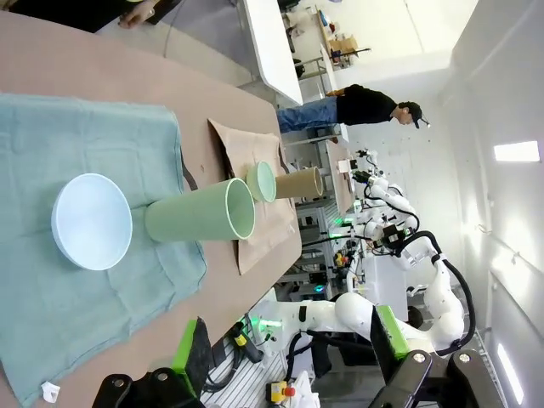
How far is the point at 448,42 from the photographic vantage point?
11.532ft

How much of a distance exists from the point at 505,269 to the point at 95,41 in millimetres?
4132

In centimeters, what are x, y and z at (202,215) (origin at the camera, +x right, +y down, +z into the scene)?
(-9.2, 0.9, 40.4)

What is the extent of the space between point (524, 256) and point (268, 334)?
3037 mm

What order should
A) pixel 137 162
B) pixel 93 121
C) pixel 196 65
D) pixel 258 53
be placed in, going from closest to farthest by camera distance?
pixel 93 121 < pixel 137 162 < pixel 258 53 < pixel 196 65

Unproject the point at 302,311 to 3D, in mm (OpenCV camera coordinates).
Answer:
(106, 356, 1030)

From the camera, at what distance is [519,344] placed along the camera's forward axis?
2333 mm

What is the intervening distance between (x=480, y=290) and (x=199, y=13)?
16.444 feet

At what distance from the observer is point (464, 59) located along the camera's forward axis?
316.6cm

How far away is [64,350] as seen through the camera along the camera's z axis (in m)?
0.281

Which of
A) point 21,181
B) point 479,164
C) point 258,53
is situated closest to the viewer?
point 21,181

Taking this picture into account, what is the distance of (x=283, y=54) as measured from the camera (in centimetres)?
146.6

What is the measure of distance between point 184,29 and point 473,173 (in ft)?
13.571

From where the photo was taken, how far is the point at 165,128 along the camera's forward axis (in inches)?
20.18

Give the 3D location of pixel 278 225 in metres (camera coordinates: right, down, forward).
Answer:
(0.021, 0.053, 0.969)

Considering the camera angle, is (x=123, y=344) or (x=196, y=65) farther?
(x=196, y=65)

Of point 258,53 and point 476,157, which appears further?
point 476,157

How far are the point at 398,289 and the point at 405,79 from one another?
317.5 centimetres

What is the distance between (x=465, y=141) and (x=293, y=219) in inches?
163.40

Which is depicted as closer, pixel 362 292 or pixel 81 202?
pixel 81 202

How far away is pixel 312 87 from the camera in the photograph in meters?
4.109

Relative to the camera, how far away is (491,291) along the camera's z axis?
10.808 ft

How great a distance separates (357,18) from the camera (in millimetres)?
4081
